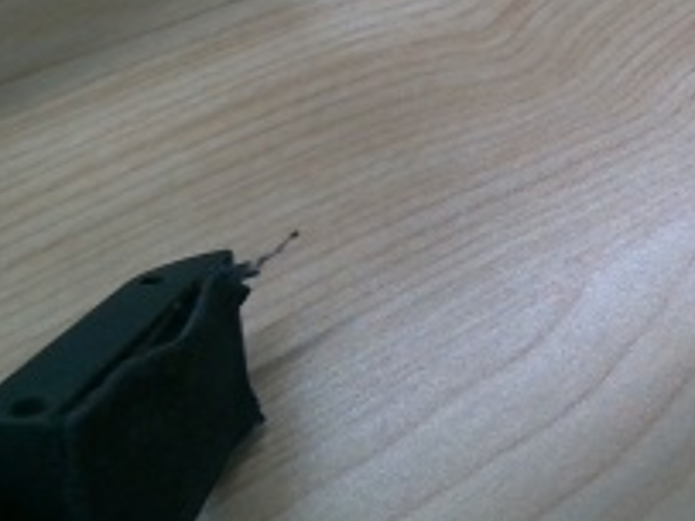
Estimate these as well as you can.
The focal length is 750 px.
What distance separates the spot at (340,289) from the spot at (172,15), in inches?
2.4
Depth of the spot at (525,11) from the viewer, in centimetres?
12.7
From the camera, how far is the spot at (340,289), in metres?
0.109
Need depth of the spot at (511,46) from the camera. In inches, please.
4.9
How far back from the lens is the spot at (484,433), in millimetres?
96
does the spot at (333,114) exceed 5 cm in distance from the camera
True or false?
true
